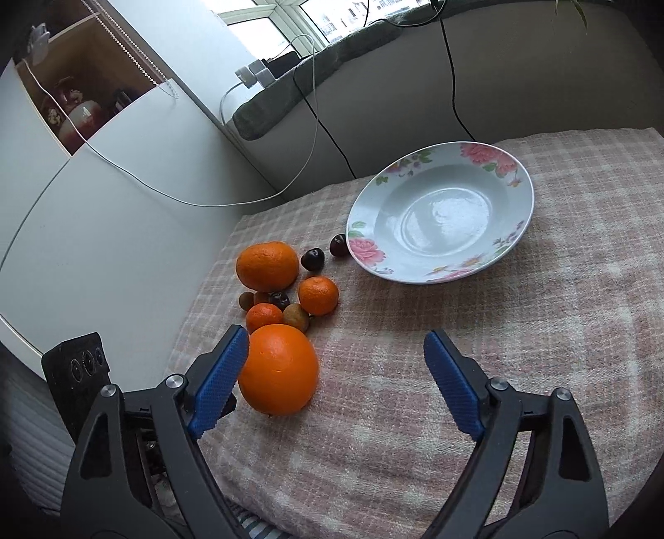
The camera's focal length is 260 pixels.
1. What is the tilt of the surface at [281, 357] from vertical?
46°
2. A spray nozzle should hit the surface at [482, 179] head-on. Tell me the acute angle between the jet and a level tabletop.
61°
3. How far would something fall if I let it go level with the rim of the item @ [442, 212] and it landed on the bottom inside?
0.029 m
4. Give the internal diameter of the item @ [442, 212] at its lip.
0.166 m
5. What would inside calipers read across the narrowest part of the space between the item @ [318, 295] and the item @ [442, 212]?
0.030 m
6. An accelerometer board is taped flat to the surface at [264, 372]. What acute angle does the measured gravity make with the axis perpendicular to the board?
31°
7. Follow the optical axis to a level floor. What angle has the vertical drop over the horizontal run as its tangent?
39°
